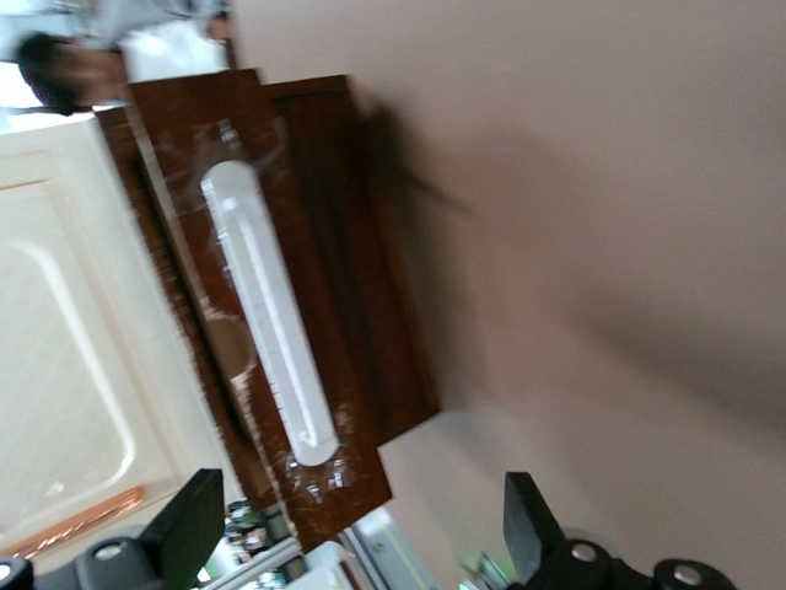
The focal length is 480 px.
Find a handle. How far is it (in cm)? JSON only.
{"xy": [272, 320], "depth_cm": 30.8}
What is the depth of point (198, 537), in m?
0.13
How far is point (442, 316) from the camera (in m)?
0.45
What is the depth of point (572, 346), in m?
0.32
